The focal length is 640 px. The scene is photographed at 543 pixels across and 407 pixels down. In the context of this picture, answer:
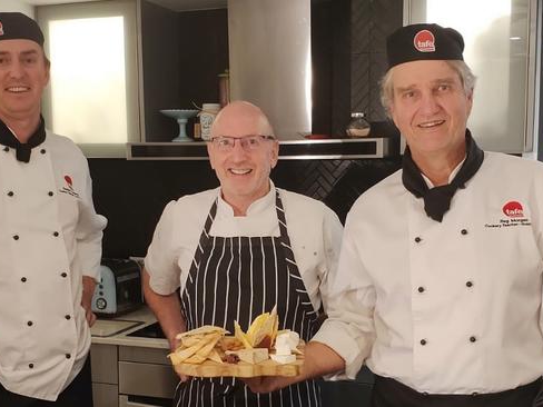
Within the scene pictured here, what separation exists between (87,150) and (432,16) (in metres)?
1.59

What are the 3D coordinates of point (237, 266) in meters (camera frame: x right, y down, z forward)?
(-0.09, 0.17, 1.75)

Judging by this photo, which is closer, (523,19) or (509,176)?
(509,176)

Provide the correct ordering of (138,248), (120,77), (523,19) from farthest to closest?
(138,248) → (120,77) → (523,19)

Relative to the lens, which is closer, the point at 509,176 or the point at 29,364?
the point at 509,176

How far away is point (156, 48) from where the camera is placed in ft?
9.53

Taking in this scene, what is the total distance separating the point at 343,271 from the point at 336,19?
1.67m

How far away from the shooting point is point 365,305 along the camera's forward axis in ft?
4.88

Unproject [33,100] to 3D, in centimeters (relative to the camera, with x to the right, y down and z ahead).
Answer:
(-63, -27, 168)

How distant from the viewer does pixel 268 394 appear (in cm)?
168

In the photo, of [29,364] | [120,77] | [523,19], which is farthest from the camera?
[120,77]

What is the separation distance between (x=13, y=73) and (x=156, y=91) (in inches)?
50.3

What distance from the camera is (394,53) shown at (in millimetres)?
1392

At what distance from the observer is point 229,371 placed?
1314mm

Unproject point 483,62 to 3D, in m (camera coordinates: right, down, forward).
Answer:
(0.78, -0.52, 2.34)

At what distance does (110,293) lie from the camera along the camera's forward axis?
2.76m

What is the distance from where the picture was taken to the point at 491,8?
2320 millimetres

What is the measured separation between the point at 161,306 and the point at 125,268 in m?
1.05

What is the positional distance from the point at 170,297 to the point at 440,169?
0.94 m

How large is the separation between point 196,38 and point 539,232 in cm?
220

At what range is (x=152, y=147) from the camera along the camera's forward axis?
2731 millimetres

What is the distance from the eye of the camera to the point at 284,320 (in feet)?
5.68
